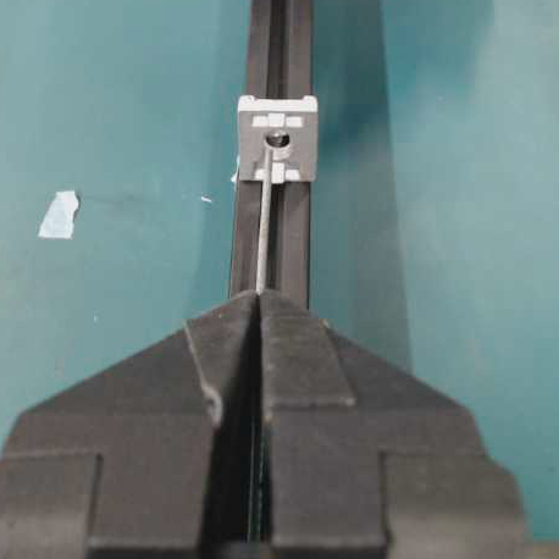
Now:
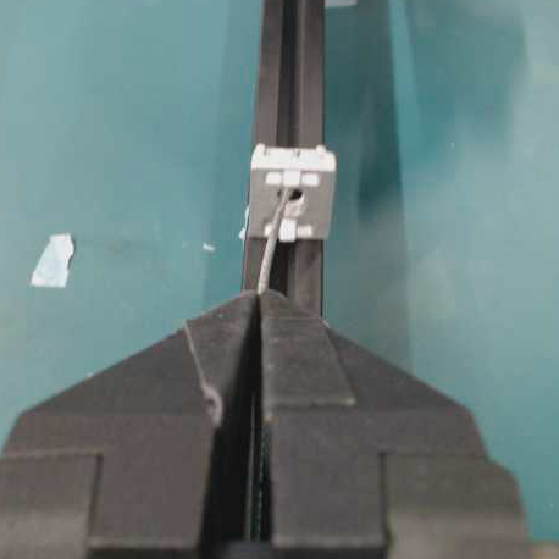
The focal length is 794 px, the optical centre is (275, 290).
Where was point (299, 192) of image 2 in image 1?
[287, 137]
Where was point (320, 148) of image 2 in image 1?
[307, 98]
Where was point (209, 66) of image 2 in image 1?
[204, 29]
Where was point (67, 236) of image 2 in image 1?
[72, 192]
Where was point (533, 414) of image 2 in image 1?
[516, 347]
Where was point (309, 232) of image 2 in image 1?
[297, 175]
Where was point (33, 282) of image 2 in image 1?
[41, 234]
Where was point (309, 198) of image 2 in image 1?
[296, 141]
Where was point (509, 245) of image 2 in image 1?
[494, 192]
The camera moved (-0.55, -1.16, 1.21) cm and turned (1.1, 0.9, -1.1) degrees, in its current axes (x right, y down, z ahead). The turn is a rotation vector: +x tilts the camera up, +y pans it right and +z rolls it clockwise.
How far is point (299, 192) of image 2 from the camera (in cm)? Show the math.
Match in image 1: (287, 137)
Lens distortion: small
With the camera's turn undone = (287, 137) rotated by (-1.1, -0.9, 1.1) degrees = (277, 153)
Parallax in y = 153 − 192 = -39 px
Pixels from centre = 153 − 290 = -137 px
Depth = (focal length × move down − pixels from centre × move ahead) / parallax = (794 × (-1.16) − (-137) × 1.21) / (-39) = (-921.04 − (-165.77)) / (-39) = -755.27 / (-39) = 19.4 cm
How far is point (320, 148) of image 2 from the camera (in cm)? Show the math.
Match in image 1: (307, 98)
Lens distortion: small
With the camera's turn undone = (307, 98) rotated by (-1.1, -0.9, 1.1) degrees = (298, 115)
Parallax in y = 115 − 148 = -33 px
Pixels from centre = 115 − 290 = -175 px
Depth = (focal length × move down − pixels from centre × move ahead) / parallax = (794 × (-1.16) − (-175) × 1.21) / (-33) = (-921.04 − (-211.75)) / (-33) = -709.29 / (-33) = 21.5 cm
